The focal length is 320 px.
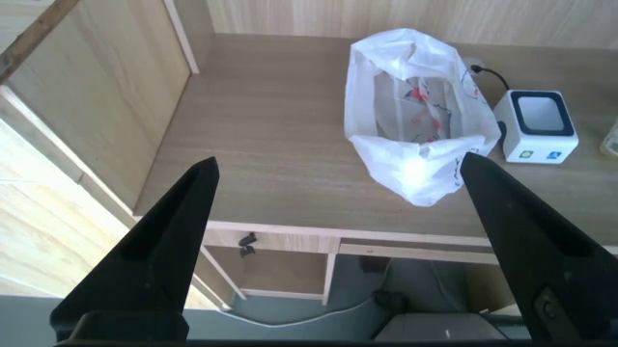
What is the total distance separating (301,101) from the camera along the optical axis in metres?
0.625

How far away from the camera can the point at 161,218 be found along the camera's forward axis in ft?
0.303

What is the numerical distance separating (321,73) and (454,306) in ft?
2.959

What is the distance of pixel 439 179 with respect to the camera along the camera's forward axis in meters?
0.459

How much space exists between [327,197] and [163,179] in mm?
266

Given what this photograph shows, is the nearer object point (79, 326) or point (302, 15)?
point (79, 326)

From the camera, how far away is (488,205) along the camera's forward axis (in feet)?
0.352

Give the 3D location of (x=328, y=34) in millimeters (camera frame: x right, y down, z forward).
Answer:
(51, -334, 726)

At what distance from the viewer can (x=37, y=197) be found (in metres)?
0.424

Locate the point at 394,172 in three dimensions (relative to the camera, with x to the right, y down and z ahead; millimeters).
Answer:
(117, -13, 431)

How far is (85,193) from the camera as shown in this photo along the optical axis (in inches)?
16.03

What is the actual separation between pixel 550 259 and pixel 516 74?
745mm

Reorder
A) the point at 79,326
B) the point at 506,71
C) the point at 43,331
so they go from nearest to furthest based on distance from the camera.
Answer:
1. the point at 79,326
2. the point at 506,71
3. the point at 43,331

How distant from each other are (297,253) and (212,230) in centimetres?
58.4

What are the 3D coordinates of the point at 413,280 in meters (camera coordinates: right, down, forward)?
(0.378, 0.347, 1.137)

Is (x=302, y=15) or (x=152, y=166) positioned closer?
(x=152, y=166)

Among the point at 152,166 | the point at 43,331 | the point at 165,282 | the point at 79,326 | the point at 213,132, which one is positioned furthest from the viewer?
the point at 43,331

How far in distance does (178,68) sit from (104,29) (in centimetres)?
20.5

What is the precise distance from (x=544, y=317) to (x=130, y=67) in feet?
1.754

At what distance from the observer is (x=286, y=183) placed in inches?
20.51

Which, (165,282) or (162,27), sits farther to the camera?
(162,27)

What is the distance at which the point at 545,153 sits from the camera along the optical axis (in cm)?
52.1

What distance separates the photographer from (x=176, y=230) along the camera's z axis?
0.299 ft
